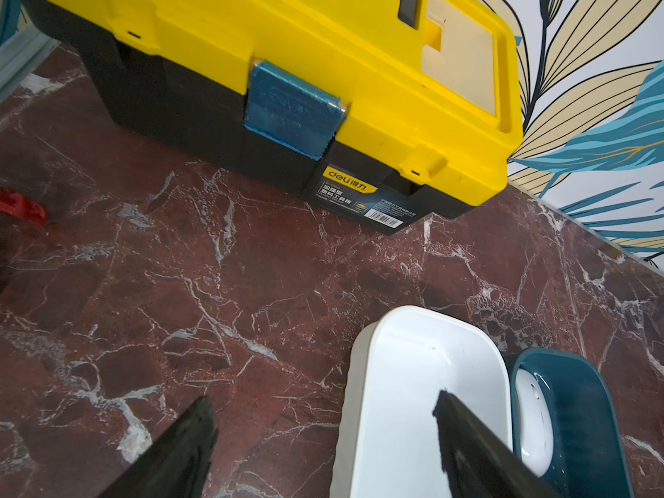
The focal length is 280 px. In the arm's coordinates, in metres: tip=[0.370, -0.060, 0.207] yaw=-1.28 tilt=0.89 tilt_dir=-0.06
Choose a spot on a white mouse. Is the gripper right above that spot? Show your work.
White mouse: pixel (534, 416)
Where the gripper would land: (244, 374)
Gap right in the image ≈ 0.331 m
Gap up in the image ≈ -0.047 m
Image right, in the arm's axes = (cos(yaw), sin(yaw)) = (cos(-1.28), sin(-1.28)) = (0.287, -0.958)
Image up, in the arm's axes = (-sin(yaw), cos(yaw)) = (0.958, 0.287)
Move = gap right × image right + gap up × image up = 0.331 × (0.287, -0.958) + (-0.047) × (0.958, 0.287) = (0.050, -0.331) m
Target = tip + move = (0.370, -0.060) + (0.050, -0.331) = (0.420, -0.391) m
Distance to move = √(0.050² + (-0.331)²) = 0.335 m
Lined up (within 0.02 m)? 0.335 ≥ 0.02, so no
